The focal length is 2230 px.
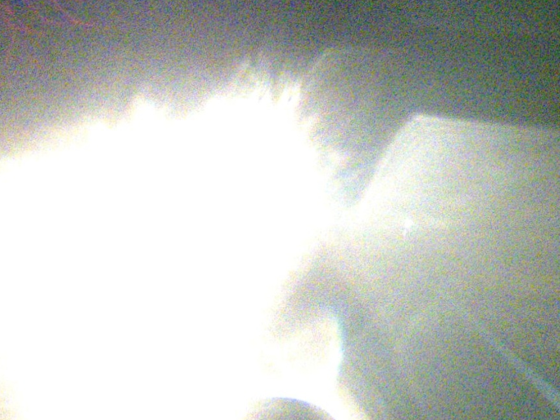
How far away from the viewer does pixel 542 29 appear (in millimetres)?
58514

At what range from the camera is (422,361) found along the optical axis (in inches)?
749

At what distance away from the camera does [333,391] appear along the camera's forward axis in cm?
1655

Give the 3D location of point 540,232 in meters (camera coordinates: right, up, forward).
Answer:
(6.06, -0.52, 51.74)

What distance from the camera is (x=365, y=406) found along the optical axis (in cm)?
1537

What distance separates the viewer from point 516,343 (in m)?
21.5

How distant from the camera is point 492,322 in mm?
25091

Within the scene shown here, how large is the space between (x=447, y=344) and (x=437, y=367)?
2.50 metres

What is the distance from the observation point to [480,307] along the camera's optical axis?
91.9ft

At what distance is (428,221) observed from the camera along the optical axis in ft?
203

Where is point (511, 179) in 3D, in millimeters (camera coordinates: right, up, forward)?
(7161, 948, 68788)

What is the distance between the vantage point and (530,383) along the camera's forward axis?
1765 centimetres

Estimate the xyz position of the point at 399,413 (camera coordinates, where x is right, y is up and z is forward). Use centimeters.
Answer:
(79, -135, 1484)
